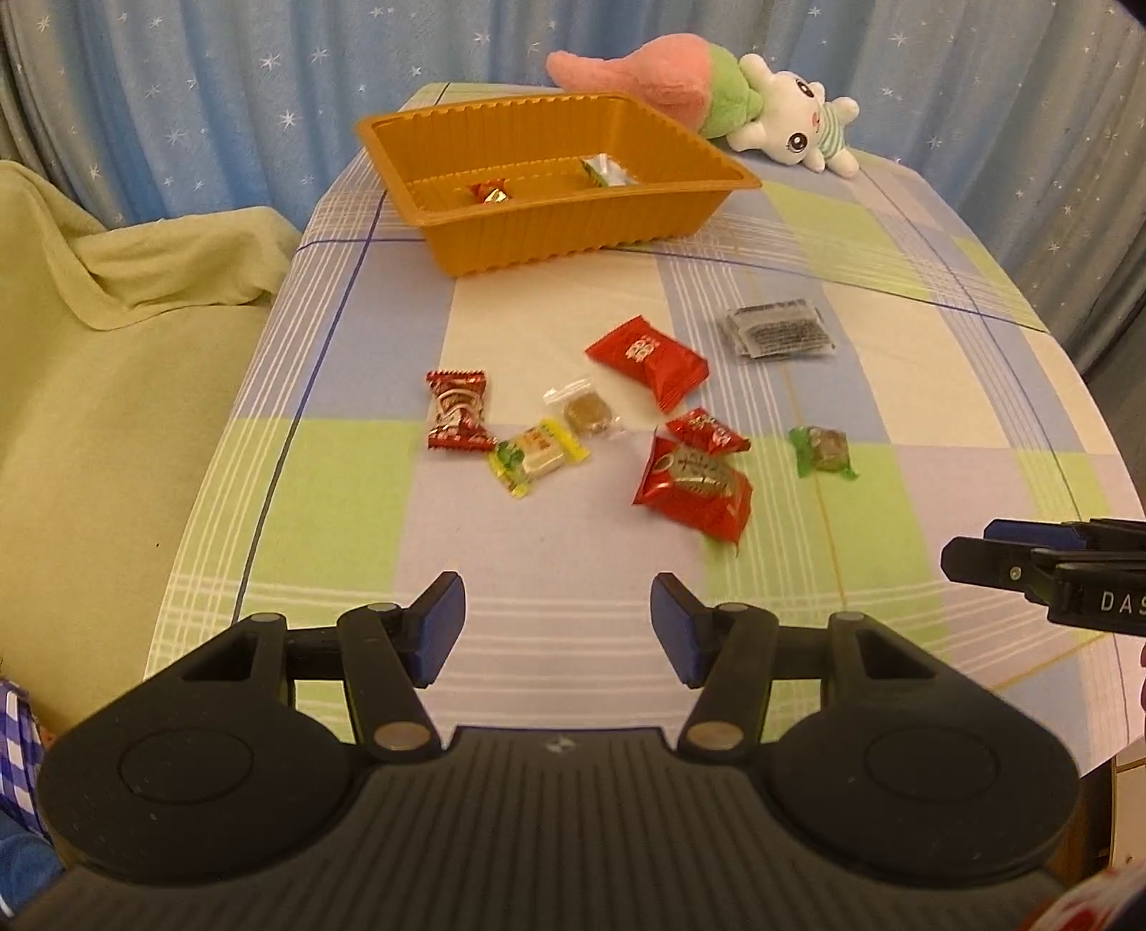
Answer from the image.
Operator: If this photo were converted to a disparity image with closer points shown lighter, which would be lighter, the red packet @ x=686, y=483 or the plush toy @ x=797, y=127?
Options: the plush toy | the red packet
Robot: the red packet
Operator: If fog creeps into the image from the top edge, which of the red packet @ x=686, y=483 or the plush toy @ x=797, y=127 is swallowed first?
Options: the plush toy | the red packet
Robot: the plush toy
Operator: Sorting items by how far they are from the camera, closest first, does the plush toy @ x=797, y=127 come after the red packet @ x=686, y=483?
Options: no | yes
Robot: yes
